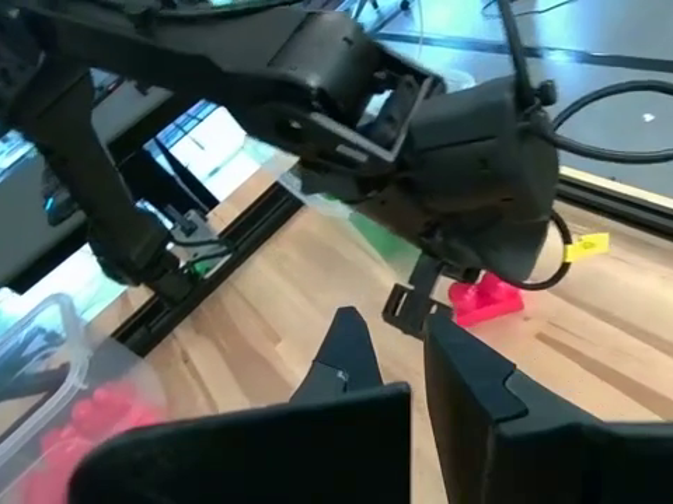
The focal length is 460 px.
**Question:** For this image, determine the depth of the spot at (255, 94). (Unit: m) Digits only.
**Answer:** 0.241

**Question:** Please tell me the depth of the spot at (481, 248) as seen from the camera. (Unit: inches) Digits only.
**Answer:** 11.8

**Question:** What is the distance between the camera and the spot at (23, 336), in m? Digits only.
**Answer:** 0.552

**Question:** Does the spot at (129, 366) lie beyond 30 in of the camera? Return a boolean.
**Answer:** false

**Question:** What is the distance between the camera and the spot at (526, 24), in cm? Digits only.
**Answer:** 227.1

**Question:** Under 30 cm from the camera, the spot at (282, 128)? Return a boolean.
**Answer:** true

